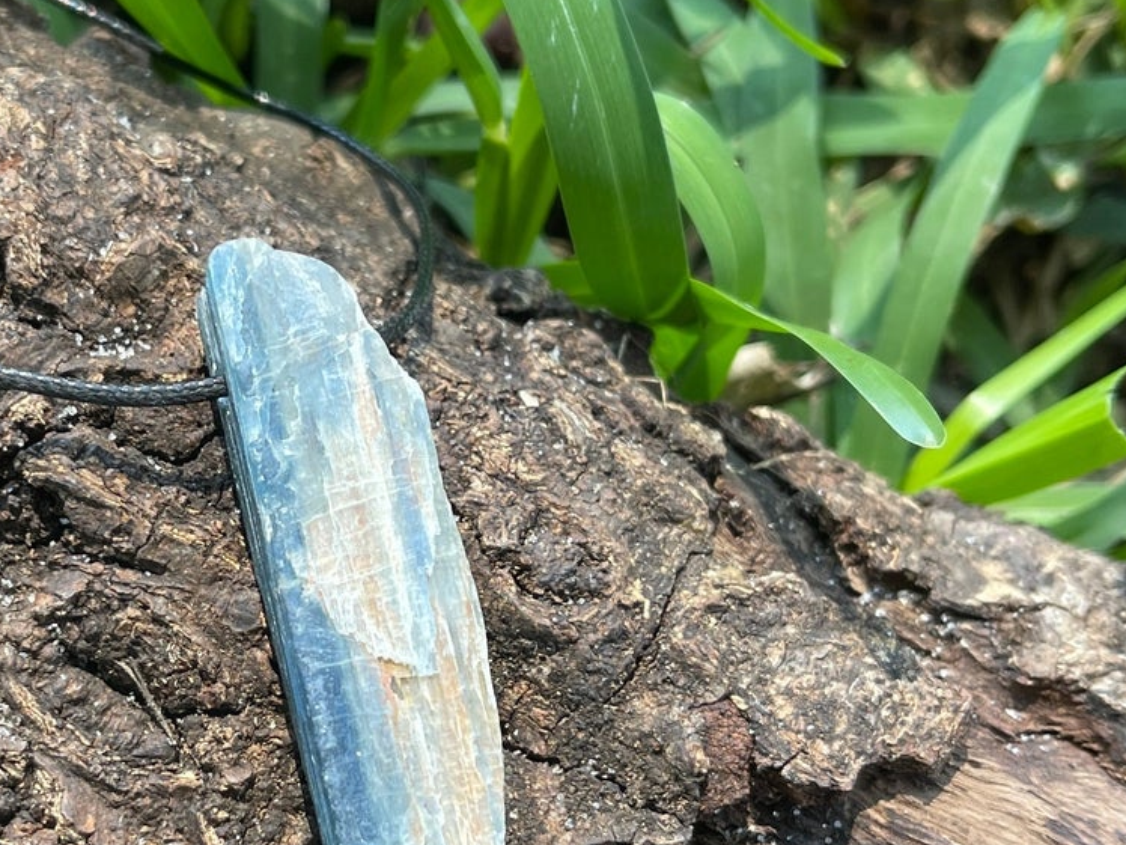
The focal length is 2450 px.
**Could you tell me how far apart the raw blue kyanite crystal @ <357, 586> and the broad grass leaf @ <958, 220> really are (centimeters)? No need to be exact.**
8 centimeters

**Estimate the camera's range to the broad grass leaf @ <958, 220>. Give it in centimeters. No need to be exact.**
22 centimeters

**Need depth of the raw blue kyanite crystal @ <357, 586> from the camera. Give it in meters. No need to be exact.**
0.17 meters

